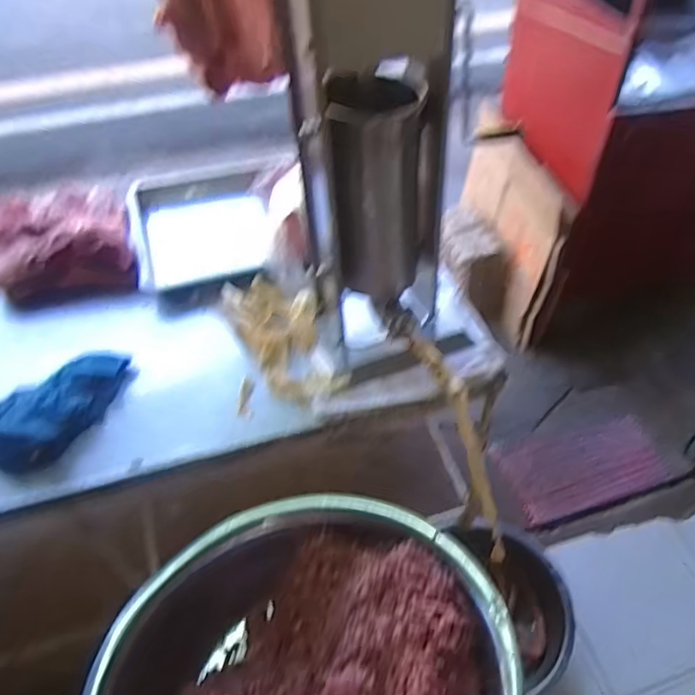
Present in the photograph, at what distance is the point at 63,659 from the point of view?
129.8 centimetres

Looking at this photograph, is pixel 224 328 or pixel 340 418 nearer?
pixel 340 418

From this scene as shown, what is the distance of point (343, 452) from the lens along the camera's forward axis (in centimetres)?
155.8

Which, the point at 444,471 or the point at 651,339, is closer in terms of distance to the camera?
the point at 444,471

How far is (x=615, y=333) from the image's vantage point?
194.2 cm

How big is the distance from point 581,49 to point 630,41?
22.0cm

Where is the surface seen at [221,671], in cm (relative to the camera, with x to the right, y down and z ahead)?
(-20.4, 52.6, 92.9)

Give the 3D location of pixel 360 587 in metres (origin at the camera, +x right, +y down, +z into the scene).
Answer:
(0.020, 0.383, 0.904)

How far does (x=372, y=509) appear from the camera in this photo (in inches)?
38.83

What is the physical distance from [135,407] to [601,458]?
1.33m

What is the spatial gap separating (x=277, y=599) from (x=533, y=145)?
1574 mm

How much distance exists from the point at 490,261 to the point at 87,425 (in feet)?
4.70

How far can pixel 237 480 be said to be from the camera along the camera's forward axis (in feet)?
4.95

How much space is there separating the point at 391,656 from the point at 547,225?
4.918 ft

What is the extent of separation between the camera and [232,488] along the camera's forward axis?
4.939 feet

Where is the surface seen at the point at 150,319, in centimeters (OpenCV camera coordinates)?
(-38.2, -4.8, 124.3)

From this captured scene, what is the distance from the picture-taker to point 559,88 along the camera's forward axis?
69.38 inches

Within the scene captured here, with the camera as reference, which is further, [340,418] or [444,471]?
[444,471]

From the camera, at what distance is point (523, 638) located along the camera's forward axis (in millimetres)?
1305

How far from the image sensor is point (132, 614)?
2.940 ft

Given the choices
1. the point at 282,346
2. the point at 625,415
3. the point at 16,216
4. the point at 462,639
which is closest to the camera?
the point at 462,639

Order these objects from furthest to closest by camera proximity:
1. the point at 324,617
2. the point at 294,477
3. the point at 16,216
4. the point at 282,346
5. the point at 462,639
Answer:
the point at 294,477 → the point at 16,216 → the point at 282,346 → the point at 324,617 → the point at 462,639

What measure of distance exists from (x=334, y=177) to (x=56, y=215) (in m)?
0.74
